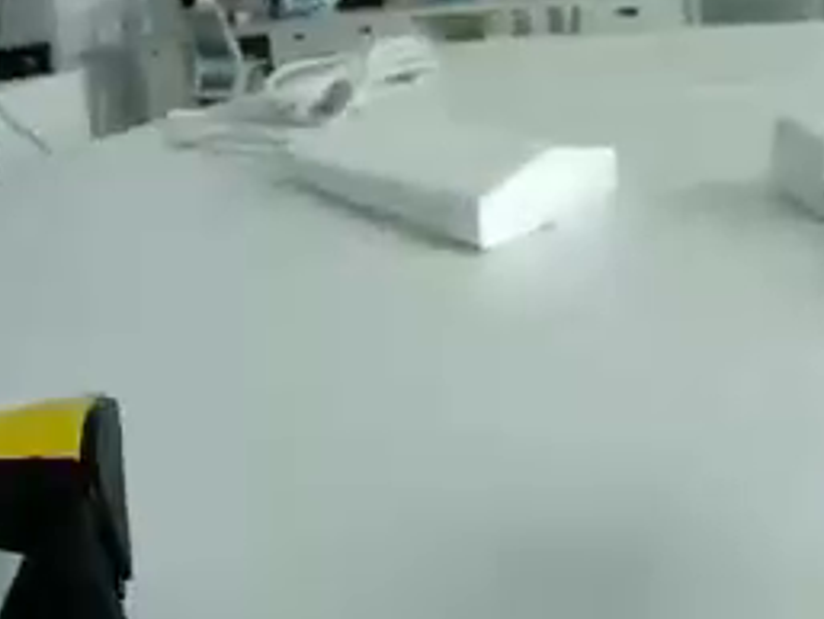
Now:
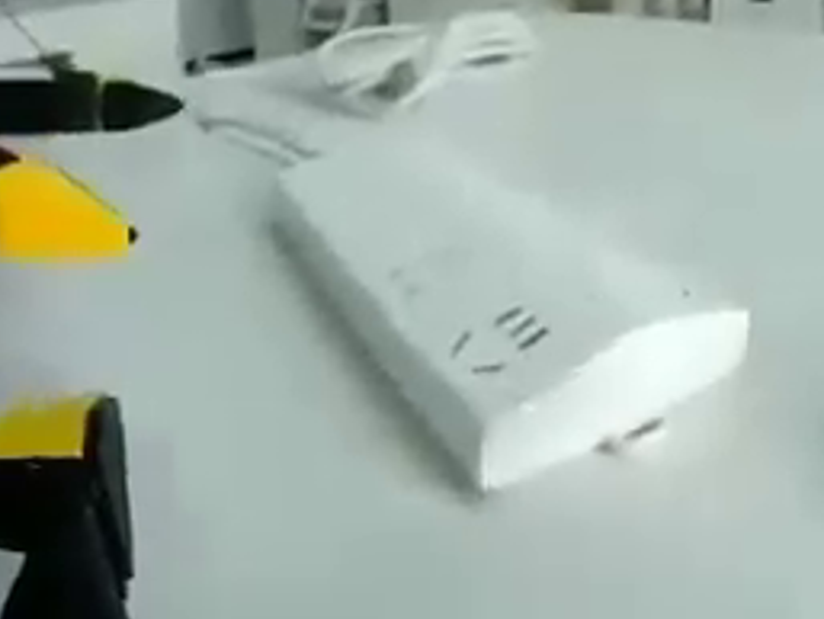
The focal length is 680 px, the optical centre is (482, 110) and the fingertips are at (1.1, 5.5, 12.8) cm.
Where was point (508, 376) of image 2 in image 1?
[480, 180]
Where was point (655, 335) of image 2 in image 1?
[562, 156]
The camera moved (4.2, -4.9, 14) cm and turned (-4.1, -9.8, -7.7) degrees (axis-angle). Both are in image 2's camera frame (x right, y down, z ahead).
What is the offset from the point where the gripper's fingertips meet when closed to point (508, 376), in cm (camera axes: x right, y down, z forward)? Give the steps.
Same point in image 1: (480, 180)
Lens distortion: small
Without the rotation = (480, 180) rotated by (4.1, 9.8, 7.7) degrees = (591, 139)
Shift in y = 139 - 376 = -237 px
Pixels from centre = 139 - 110 = 29 px
Depth = (focal length · move down - pixels from centre · move ahead) / shift = (680 · (-4.9) - 29 · 14) / (-237) = (-3332 - 406) / (-237) = -3738 / (-237) = 15.8 cm
Right of the camera ≈ 0.6 cm
Down from the camera ≈ 6.5 cm
From the fingertips = (right, down, depth) - fingertips = (0.6, 6.5, 15.8) - (1.1, 5.5, 12.8) = (-0.5, 1.0, 3.0) cm
Between the fingers? no
